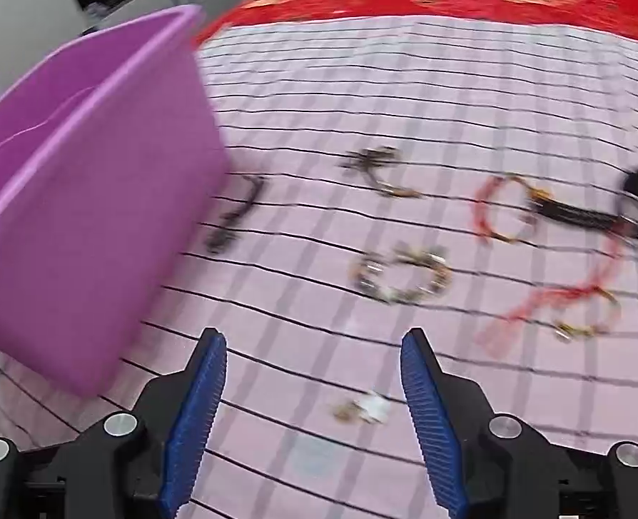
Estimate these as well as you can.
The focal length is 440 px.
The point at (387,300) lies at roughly 33.4 cm from the camera.
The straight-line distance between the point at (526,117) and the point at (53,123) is 55.8 cm.
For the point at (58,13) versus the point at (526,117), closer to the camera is the point at (526,117).
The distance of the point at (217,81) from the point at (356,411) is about 55.9 cm.
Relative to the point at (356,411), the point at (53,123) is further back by 16.3 cm.
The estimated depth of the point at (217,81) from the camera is 64.4 cm.
